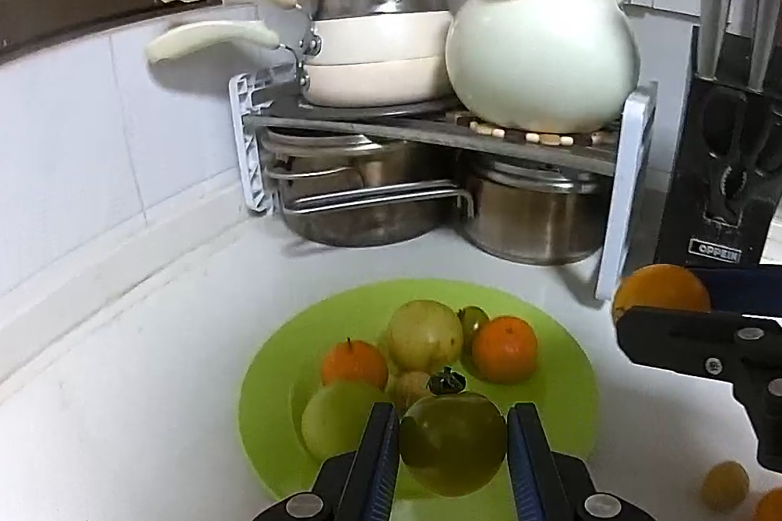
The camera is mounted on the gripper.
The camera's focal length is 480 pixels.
Query: From the camera's viewpoint, would 'go right of the knife block located at [741, 139]' be a good hint for finding the orange located at [503, 347]?
Result: No.
Query: With y measured upward from the image's bottom edge, is the y of the orange located at [503, 347] less than the y of the knife block located at [741, 139]?
Result: Yes.
Query: If the orange located at [503, 347] and the knife block located at [741, 139] were both pushed rightward across the camera's view, which of the orange located at [503, 347] or the knife block located at [741, 139] would be in the lead?
Result: The knife block.
